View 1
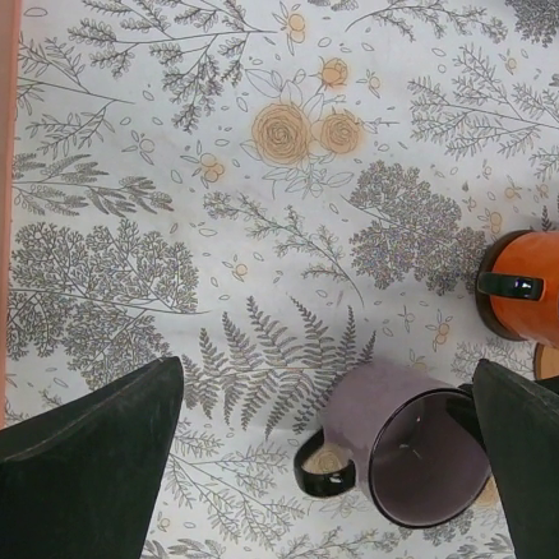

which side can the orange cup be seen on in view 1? right
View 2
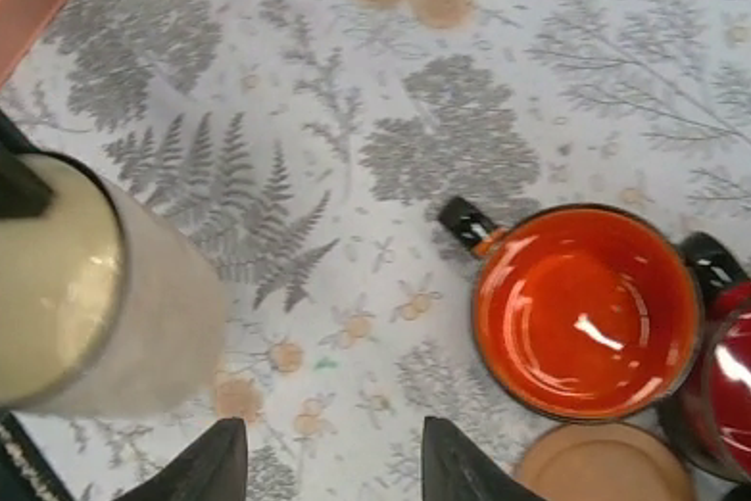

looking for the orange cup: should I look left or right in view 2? right
